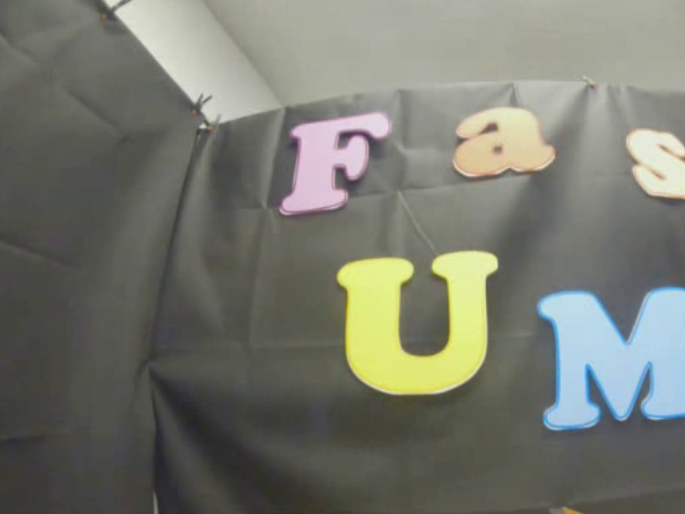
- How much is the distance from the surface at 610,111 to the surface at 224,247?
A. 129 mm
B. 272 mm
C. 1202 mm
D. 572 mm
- C
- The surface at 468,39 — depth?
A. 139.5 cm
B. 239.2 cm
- B
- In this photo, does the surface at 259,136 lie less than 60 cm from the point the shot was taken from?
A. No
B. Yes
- A
